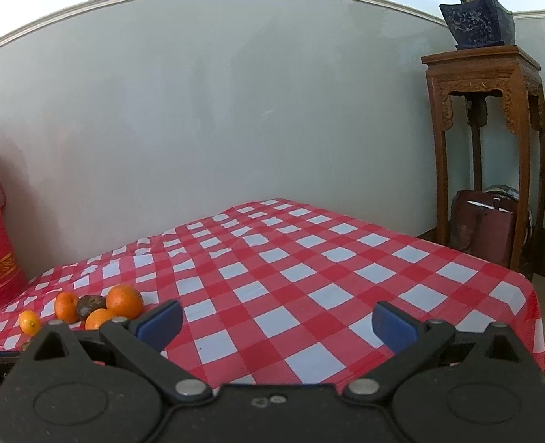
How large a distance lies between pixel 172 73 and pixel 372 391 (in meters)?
0.642

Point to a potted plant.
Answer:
(477, 17)

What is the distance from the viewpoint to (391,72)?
2.509 ft

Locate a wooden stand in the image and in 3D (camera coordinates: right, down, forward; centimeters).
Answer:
(483,124), at (74.8, -35.6, 80.7)

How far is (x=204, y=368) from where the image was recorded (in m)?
0.200

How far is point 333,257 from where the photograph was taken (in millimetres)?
337

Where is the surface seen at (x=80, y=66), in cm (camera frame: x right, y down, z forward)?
(-40.0, -32.6, 45.2)

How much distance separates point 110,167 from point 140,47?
264 millimetres

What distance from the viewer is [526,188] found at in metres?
0.531

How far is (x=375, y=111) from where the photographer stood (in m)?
0.764

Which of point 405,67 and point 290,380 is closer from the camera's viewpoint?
point 290,380

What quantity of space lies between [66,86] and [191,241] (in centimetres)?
42.8

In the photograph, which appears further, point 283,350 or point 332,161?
point 332,161

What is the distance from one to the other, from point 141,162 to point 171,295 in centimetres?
34.3

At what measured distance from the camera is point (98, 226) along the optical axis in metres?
0.534

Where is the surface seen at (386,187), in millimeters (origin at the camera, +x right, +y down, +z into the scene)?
(339, -104, 827)

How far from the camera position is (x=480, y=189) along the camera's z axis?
0.914 meters

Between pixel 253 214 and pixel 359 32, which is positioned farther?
pixel 359 32

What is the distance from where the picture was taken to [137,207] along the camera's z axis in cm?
56.3
